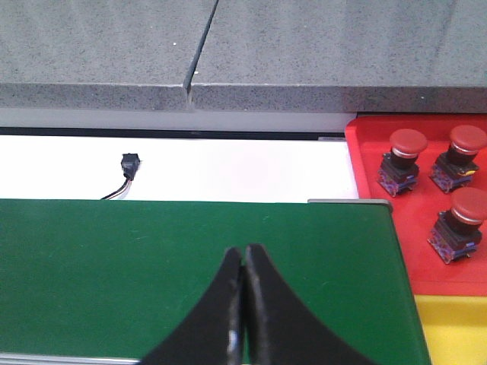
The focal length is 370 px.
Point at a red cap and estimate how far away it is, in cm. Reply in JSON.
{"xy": [467, 137], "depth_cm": 40.1}
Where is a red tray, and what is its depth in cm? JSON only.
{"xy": [416, 208], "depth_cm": 43.1}
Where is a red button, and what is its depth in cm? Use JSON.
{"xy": [408, 141], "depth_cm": 40.1}
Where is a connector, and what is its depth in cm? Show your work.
Pixel: (131, 161)
Edge pixels: (130, 153), (130, 180)
Size in pixels = 180 - 153 = 27 px
Real size ≈ 3.7 cm
Depth = focal length * real size / size in pixels = 370 * 3.7 / 27 = 50.7 cm
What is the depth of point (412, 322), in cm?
27.9
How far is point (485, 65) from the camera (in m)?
0.47
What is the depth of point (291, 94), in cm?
46.5
